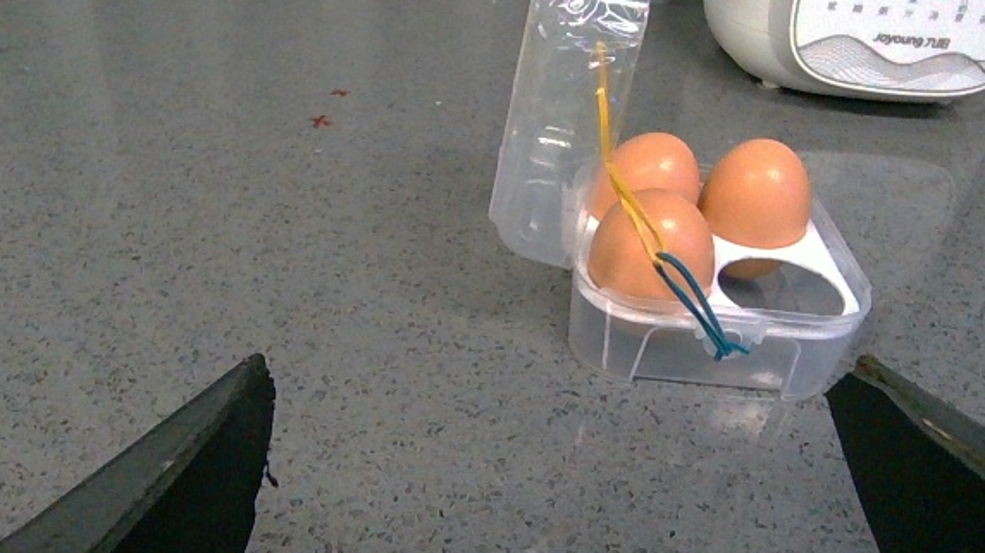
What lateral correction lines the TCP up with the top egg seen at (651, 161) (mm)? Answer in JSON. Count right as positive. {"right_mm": 50}
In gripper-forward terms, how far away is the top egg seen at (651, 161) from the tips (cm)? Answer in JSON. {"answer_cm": 15.6}
